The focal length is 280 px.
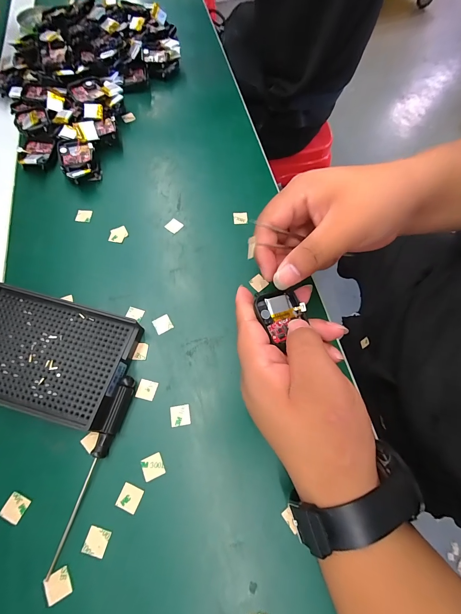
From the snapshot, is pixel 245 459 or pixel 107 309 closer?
pixel 245 459

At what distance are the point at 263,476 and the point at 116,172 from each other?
354mm

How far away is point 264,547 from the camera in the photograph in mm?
195

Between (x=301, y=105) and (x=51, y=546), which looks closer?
(x=51, y=546)

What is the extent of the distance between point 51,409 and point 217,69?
50.2 centimetres

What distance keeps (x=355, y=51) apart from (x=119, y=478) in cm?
82.3

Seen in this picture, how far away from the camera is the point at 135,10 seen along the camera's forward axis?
0.45m

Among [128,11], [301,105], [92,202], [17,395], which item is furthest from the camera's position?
[301,105]

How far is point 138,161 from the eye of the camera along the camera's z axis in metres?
0.34

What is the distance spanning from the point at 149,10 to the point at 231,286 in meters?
0.49

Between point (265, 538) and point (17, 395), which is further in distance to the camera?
point (17, 395)

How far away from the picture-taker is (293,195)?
209 mm

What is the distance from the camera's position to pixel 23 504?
0.20m

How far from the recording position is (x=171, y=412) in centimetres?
22.8

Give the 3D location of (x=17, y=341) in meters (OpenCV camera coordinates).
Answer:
(-0.178, 0.029, 0.234)

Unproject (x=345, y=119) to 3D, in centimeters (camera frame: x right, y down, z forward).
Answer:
(63.4, -104.0, 154.3)

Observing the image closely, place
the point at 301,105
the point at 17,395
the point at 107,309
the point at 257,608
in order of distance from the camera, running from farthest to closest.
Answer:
the point at 301,105 → the point at 107,309 → the point at 17,395 → the point at 257,608

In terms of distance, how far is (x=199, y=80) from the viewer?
16.33 inches

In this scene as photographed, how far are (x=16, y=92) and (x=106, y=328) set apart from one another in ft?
1.20

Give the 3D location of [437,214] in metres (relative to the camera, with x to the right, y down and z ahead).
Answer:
(0.173, -0.077, 0.233)

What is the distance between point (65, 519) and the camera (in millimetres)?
199

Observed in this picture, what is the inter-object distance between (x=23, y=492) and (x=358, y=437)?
235 millimetres

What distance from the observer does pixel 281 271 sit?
208 millimetres
